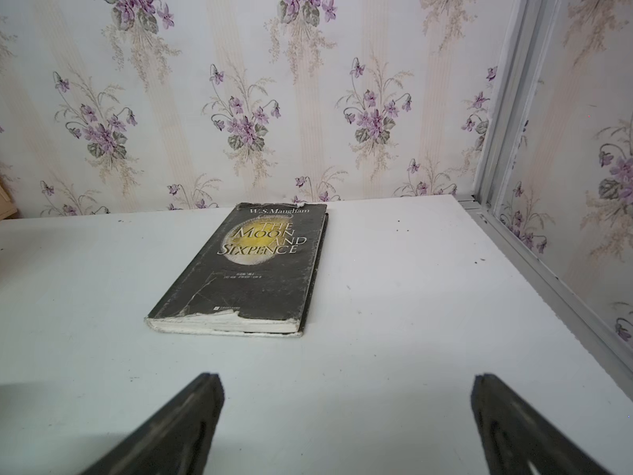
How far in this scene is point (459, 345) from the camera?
22.7 centimetres

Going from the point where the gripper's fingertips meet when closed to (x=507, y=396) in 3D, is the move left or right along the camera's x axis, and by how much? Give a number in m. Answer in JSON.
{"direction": "right", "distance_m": 0.047}

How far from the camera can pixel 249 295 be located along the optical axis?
0.278m

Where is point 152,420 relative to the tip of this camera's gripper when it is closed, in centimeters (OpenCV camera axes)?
(-5.5, -0.3, -1.7)

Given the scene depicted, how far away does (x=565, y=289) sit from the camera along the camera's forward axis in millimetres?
321

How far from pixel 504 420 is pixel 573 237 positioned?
38.5cm

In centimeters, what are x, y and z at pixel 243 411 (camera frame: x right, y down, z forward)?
(-5.5, 12.3, 20.9)

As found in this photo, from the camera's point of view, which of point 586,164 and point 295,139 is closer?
point 586,164

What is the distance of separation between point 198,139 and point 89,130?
0.172 metres

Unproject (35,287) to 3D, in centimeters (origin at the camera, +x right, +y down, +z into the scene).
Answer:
(-33.6, 5.6, 35.5)

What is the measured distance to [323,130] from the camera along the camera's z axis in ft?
1.510

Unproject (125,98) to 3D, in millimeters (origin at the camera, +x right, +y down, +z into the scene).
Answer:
(-301, -206, 453)

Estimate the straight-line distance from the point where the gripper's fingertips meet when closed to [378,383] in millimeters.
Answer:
138

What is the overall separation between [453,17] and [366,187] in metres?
0.270

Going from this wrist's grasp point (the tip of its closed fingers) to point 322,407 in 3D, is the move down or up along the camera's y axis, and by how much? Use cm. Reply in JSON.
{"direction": "down", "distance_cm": 7.1}

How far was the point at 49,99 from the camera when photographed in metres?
0.458

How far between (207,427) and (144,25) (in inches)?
20.10

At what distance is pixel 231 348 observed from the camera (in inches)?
10.00

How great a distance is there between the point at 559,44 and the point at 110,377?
0.621 metres

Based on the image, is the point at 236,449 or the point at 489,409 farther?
the point at 236,449

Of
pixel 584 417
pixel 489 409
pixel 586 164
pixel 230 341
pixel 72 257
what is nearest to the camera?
pixel 489 409

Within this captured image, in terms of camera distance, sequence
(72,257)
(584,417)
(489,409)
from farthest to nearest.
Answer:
1. (72,257)
2. (584,417)
3. (489,409)

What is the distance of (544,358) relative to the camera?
208 mm

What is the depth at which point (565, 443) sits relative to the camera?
0.190ft

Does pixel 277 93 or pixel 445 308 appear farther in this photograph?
pixel 277 93

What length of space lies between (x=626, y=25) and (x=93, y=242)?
0.714 metres

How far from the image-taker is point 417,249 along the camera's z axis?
1.124 ft
